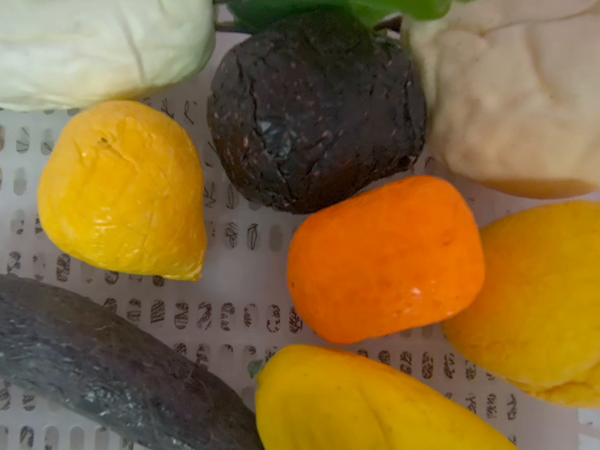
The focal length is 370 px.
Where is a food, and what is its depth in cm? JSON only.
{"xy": [384, 257], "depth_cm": 10.4}
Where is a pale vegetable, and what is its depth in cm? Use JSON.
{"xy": [567, 68], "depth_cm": 10.0}
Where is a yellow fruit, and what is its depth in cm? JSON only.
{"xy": [344, 415], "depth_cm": 10.7}
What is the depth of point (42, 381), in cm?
11.5
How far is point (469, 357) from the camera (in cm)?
12.5
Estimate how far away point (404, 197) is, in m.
0.103
